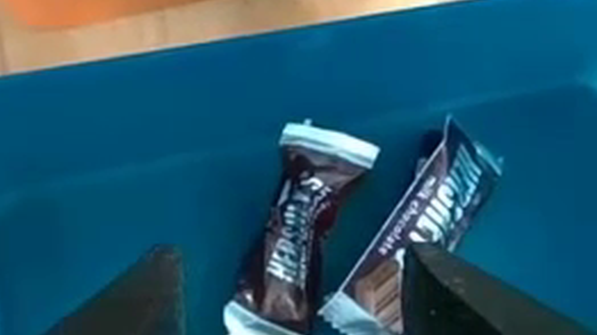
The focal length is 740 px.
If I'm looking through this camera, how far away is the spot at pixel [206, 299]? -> 0.234 meters
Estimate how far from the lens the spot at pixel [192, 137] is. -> 0.234 meters
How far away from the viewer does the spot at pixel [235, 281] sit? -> 0.237 meters
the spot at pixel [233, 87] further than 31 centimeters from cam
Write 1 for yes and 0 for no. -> 0
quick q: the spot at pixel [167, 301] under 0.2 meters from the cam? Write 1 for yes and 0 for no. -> 1
